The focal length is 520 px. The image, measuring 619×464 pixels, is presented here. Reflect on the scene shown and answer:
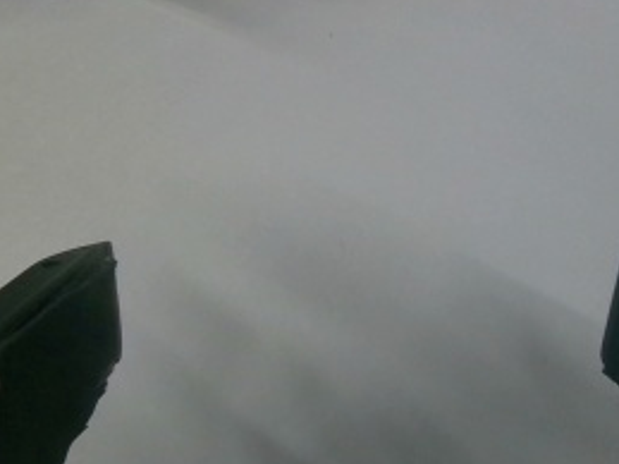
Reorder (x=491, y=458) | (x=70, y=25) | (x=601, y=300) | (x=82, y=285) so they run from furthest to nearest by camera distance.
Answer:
(x=70, y=25) > (x=601, y=300) > (x=491, y=458) > (x=82, y=285)

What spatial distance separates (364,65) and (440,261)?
9.3 centimetres

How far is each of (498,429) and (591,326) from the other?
0.041 meters

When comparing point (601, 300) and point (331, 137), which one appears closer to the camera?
point (601, 300)

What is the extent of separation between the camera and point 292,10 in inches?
9.03

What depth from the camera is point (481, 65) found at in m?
0.205

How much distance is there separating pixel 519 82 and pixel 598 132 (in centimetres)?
3.5

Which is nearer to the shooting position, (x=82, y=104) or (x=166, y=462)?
(x=166, y=462)

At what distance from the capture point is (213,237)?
0.163 m

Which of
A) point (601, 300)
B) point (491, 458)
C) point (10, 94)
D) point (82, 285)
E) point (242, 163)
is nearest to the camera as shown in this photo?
point (82, 285)

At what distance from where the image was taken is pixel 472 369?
5.38 inches

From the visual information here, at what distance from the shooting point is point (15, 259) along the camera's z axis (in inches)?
6.34

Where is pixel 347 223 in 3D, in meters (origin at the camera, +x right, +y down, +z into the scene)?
(0.012, -0.003, 0.164)

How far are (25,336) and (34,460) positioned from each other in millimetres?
16

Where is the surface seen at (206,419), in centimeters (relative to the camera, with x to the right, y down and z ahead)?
(-2.6, 4.8, 13.1)

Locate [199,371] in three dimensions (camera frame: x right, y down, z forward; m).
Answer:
(-0.029, 0.038, 0.139)

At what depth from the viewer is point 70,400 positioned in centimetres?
7.2

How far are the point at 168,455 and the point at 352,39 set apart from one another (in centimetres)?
17.1

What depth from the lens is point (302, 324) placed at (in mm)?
146

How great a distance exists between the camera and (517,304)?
0.147 m

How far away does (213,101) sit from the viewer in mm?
198

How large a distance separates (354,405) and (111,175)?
0.369ft

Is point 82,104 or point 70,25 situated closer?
point 82,104
